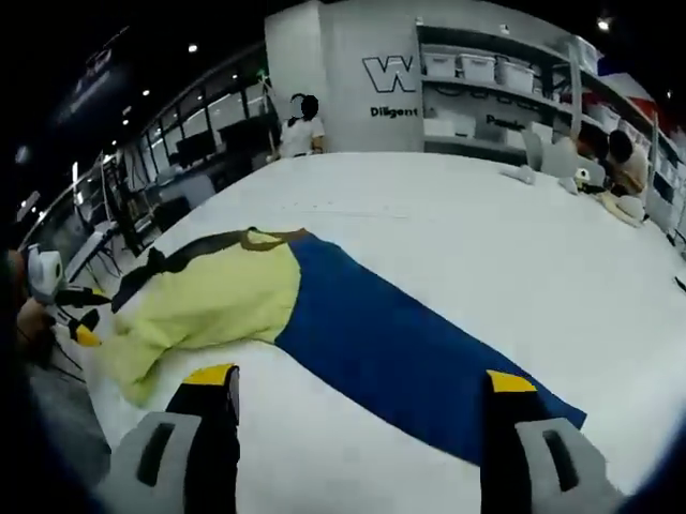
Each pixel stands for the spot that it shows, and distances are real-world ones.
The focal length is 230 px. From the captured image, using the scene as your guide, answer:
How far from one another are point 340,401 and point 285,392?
0.050 metres

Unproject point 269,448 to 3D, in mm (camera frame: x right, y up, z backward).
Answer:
(-71, -147, -132)

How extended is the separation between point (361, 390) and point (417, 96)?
2630 millimetres

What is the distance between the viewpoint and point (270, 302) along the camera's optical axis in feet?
0.830

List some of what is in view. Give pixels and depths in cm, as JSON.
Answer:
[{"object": "wall logo", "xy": [391, 75], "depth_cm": 174.1}, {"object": "blue sleeve", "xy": [413, 353], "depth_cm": 19.1}]

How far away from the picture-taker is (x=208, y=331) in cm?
21.3

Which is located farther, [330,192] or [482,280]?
[330,192]

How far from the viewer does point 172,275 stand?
31.8cm

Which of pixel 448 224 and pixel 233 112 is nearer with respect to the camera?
pixel 448 224

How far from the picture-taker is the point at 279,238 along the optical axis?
373 mm

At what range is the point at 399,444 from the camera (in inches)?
5.16

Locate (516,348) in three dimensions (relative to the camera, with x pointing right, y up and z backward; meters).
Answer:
(0.160, -0.080, -0.175)

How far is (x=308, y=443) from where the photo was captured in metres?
0.137

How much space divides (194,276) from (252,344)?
20.3 centimetres

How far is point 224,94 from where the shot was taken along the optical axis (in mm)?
2467

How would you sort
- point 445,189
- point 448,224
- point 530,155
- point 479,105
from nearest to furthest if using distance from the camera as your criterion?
point 448,224
point 445,189
point 530,155
point 479,105

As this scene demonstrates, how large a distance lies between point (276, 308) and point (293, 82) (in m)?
2.578

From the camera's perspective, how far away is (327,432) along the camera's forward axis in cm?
14.5
